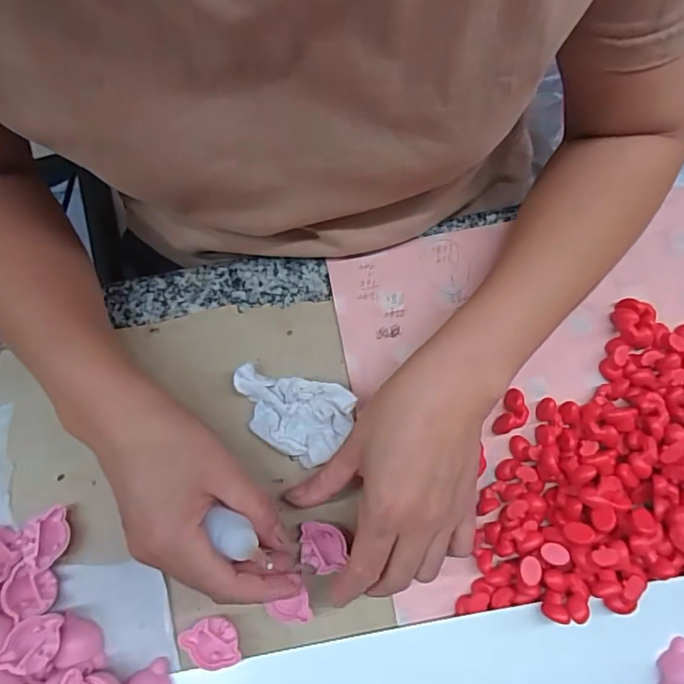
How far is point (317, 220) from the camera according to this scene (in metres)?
0.331

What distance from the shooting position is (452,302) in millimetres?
367

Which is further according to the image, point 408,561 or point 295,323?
point 295,323

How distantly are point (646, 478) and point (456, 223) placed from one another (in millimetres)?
212

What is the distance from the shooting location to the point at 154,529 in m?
0.267

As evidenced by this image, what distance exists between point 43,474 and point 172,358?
112 millimetres

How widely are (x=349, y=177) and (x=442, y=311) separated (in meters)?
0.122

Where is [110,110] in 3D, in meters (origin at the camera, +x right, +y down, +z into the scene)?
(-0.108, -0.107, 0.249)

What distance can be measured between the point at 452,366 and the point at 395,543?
0.328 feet

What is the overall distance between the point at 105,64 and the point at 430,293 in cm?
23.0

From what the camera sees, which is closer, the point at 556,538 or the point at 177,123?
the point at 177,123

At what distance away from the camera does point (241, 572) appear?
0.282 m

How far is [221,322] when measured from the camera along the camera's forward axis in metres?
0.369

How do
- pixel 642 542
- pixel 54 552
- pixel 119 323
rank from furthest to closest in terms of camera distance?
pixel 119 323 → pixel 54 552 → pixel 642 542

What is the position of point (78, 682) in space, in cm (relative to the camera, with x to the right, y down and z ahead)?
(-15.0, 19.4, 30.0)

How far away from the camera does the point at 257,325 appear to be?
1.205 feet

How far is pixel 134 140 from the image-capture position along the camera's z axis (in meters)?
0.263

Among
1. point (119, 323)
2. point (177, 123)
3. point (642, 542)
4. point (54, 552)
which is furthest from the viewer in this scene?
point (119, 323)

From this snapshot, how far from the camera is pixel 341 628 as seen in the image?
1.060 ft

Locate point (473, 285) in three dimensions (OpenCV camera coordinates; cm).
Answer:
(9.4, -4.0, 36.7)

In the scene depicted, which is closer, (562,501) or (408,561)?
(408,561)

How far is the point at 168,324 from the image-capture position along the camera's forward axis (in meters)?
0.371

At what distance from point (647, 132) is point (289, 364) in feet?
0.853
